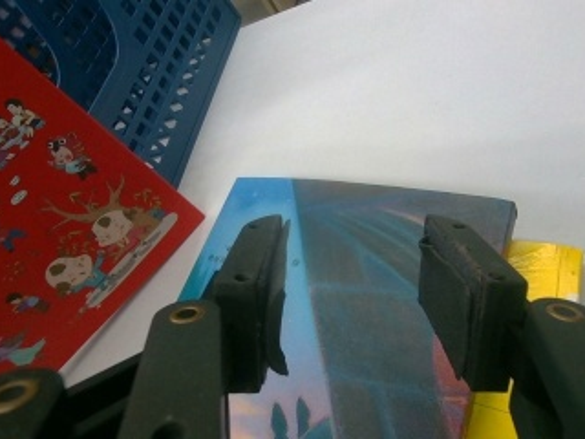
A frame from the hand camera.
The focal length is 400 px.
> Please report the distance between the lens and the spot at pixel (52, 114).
About 223 millimeters
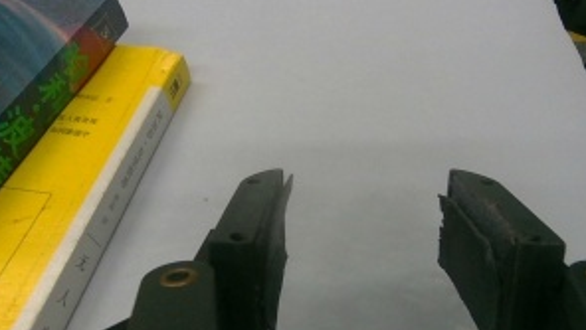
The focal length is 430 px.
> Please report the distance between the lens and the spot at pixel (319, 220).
About 137 millimeters
